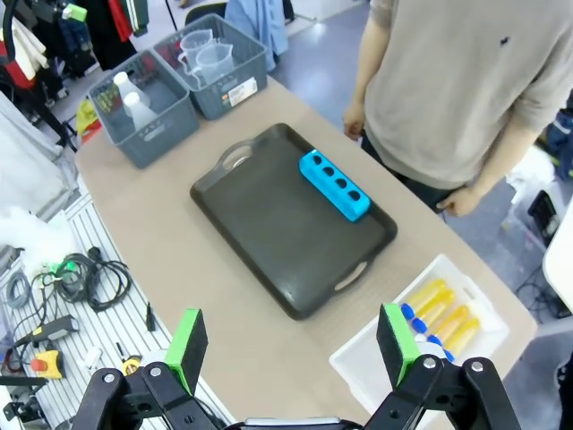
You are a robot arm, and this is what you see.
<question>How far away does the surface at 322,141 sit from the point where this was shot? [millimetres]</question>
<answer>768</answer>
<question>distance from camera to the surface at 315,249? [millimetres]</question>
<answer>660</answer>
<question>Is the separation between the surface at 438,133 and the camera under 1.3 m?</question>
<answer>yes</answer>
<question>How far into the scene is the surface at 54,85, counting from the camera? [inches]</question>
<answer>83.3</answer>
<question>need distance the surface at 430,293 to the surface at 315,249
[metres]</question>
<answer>0.248</answer>
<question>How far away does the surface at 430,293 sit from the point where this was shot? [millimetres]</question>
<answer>581</answer>
